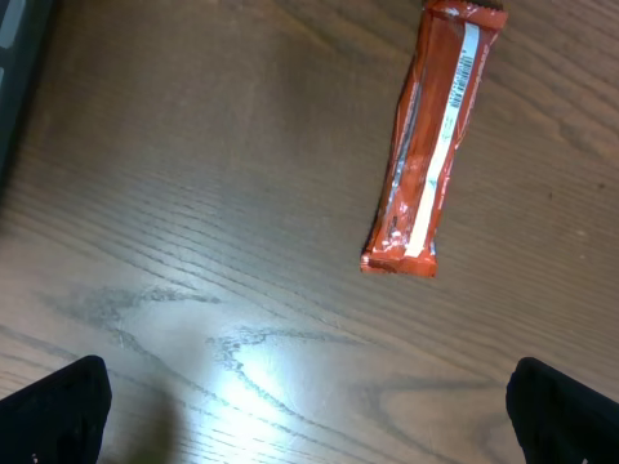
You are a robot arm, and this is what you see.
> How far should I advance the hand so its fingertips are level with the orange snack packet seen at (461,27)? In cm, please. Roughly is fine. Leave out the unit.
21
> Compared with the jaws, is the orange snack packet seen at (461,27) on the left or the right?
right
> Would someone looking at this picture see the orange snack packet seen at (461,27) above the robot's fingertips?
yes
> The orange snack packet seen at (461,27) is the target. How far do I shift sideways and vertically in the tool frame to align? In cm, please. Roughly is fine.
9 to the right and 7 up
